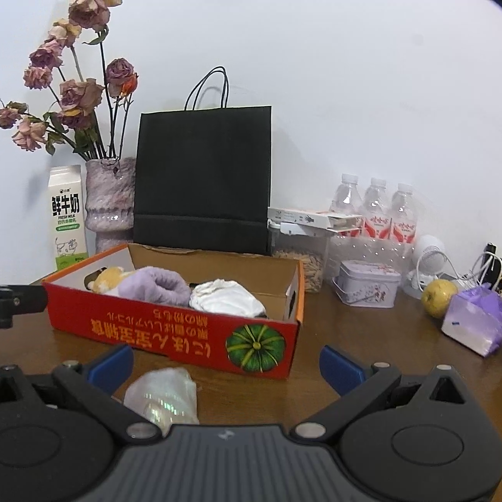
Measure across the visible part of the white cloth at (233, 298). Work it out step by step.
Actual size ≈ 8.1 cm
Opposite edges: (192, 293), (258, 301)
Size in pixels = √((258 - 192)² + (301 - 293)²) = 66 px
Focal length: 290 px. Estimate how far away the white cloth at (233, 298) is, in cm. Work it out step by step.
Depth = focal length · actual size / size in pixels = 290 · 8.1 / 66 = 35.6 cm
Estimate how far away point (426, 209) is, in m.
0.501
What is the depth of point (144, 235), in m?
0.527
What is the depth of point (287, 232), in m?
0.468
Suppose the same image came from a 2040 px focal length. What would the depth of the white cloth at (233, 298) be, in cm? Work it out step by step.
Depth = focal length · actual size / size in pixels = 2040 · 8.1 / 66 = 250.4 cm
